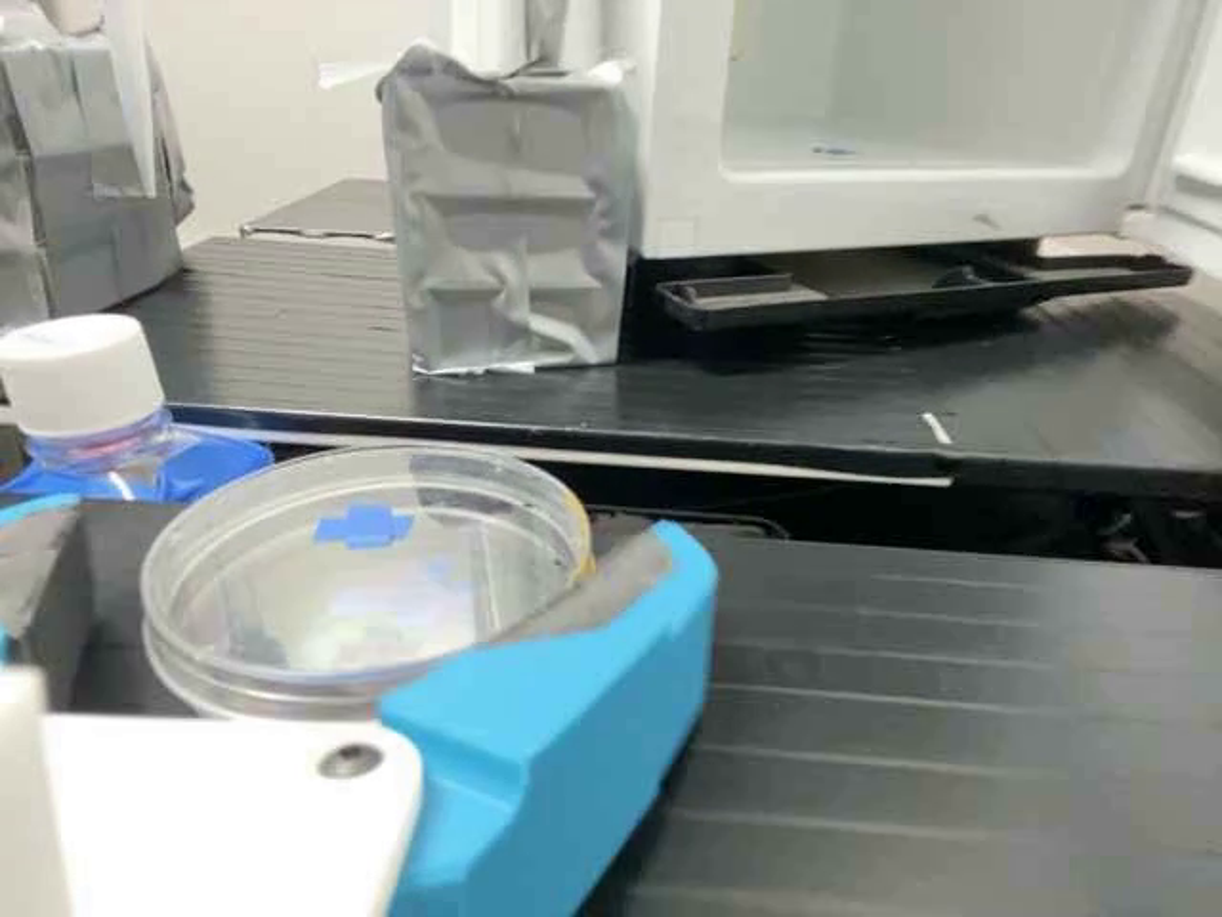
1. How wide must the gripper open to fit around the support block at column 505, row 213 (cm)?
~9.4 centimeters
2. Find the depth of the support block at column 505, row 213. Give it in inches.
~12.7 inches
